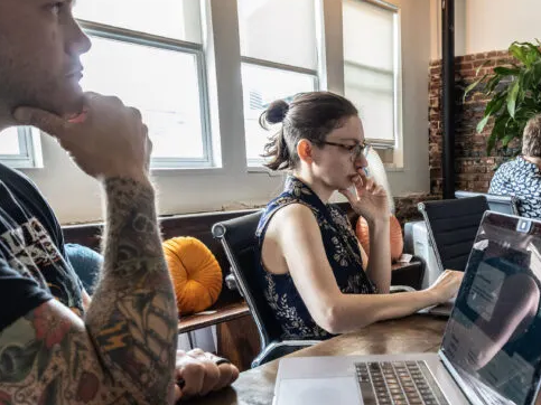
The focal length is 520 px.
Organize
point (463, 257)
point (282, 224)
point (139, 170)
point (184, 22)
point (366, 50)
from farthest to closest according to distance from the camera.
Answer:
point (366, 50)
point (184, 22)
point (463, 257)
point (282, 224)
point (139, 170)

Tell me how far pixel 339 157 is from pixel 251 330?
171cm

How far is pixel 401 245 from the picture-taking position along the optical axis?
3773 millimetres

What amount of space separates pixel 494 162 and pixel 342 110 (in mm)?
3937

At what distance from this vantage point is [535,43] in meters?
4.55

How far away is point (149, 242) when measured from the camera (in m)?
0.79

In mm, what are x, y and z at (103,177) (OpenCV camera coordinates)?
(-234, -33, 824)

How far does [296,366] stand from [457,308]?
12.4 inches

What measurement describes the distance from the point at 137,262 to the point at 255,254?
0.81 m

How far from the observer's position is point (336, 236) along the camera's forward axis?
1542 millimetres

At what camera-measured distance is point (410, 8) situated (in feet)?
17.0

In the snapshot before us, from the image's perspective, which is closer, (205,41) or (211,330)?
(211,330)

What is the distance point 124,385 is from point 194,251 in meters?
2.32

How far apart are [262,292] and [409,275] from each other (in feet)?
6.14

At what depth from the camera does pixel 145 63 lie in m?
3.62

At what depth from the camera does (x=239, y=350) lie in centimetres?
290

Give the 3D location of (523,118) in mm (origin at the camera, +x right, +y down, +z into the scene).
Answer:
(2166, -729, 4221)

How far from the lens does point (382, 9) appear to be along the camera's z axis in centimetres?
502

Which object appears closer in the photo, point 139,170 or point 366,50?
point 139,170

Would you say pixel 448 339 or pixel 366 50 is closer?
pixel 448 339

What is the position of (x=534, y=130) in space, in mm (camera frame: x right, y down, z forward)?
(1556, -430, 2889)

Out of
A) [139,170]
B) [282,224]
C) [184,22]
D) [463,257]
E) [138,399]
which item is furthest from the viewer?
[184,22]

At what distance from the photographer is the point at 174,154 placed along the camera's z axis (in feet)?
12.3
